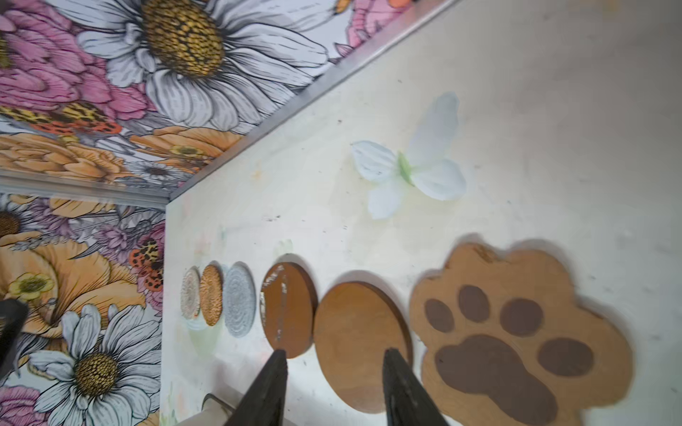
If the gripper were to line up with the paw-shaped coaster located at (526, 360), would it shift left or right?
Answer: That's right.
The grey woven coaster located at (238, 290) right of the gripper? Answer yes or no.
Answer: No
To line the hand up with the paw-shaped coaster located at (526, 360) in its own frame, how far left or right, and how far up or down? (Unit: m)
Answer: You'd move 0.121 m right and 0.048 m down.
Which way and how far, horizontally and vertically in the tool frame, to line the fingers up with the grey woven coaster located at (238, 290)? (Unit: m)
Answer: It's 0.154 m left and 0.178 m down in the gripper's frame.
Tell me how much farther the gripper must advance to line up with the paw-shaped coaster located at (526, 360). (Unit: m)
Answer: 0.034 m in the pointing direction.
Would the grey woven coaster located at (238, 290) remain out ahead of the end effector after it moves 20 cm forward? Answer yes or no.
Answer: Yes
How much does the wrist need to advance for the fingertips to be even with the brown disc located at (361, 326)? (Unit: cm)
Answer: 9.8 cm.
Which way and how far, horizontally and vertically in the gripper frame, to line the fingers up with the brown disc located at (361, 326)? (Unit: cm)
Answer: Aligning the claw with the brown disc located at (361, 326) in the gripper's frame takes 2.7 cm right and 9.2 cm down.
